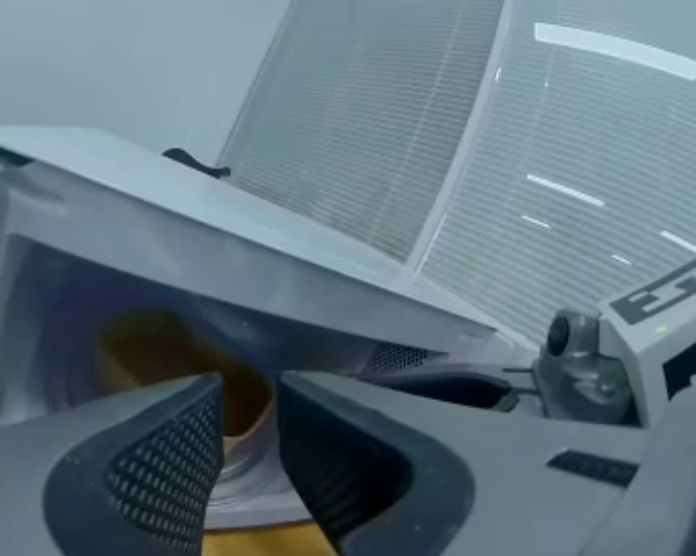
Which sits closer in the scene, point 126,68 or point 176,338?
point 176,338

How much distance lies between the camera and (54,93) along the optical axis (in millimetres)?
727

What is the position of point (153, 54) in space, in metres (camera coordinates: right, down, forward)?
(-0.809, -0.993, 0.959)

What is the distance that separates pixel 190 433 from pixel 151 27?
159.7cm

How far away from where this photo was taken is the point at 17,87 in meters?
0.600

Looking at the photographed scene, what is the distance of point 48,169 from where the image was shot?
0.065 m

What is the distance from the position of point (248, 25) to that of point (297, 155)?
822 mm

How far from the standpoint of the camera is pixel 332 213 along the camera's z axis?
3.626ft

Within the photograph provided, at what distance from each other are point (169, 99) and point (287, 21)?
0.759 m

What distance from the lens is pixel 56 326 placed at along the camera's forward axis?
0.711ft

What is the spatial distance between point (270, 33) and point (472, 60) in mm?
1082

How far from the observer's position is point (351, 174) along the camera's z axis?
1077 mm

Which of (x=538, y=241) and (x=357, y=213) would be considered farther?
(x=357, y=213)

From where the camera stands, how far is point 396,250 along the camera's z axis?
0.987 metres

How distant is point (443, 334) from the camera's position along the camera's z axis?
23.0cm

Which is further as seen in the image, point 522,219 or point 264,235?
point 522,219

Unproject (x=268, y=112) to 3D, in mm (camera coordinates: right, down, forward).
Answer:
(-336, -769, 1275)

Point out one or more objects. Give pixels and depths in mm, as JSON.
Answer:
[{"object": "container", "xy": [248, 464], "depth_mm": 254}]
